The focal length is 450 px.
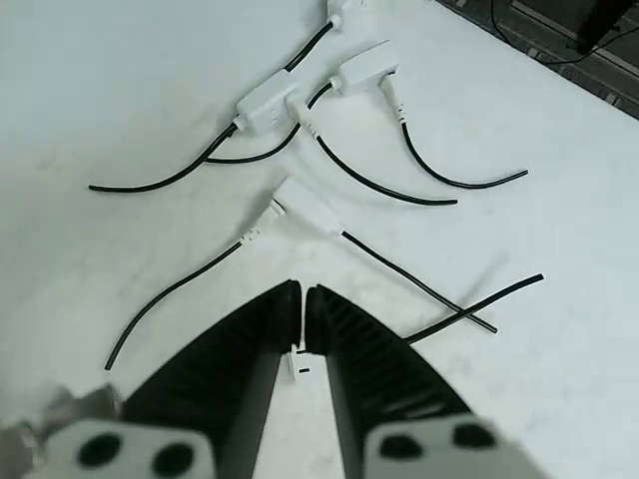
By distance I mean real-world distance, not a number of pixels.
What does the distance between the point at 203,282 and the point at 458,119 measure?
251 millimetres

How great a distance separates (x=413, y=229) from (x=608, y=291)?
0.503 feet

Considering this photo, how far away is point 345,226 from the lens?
0.36 meters

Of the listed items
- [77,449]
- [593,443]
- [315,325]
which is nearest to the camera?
[77,449]

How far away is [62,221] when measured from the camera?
0.36m

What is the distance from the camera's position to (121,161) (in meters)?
0.38

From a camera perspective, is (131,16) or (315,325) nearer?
(315,325)

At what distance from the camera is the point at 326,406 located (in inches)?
12.77

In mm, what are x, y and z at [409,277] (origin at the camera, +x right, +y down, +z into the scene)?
(72, 34, 345)

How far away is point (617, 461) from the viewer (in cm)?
31.4

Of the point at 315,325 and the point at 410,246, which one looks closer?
the point at 315,325

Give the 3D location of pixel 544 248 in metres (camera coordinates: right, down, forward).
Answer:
(0.179, 0.012, 0.355)

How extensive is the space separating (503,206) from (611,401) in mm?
160

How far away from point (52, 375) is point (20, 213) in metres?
0.13

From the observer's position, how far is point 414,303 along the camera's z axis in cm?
34.3

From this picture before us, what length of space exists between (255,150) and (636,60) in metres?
1.39

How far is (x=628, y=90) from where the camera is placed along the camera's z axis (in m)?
1.26

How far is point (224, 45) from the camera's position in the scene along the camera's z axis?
0.41m

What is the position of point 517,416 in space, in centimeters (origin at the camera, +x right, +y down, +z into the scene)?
(14.3, 12.9, 32.2)

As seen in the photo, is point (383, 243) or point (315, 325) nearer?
point (315, 325)

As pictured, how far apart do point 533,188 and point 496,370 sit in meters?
0.15

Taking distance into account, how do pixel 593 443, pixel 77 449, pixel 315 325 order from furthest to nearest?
pixel 593 443 > pixel 315 325 > pixel 77 449

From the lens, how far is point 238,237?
358 millimetres
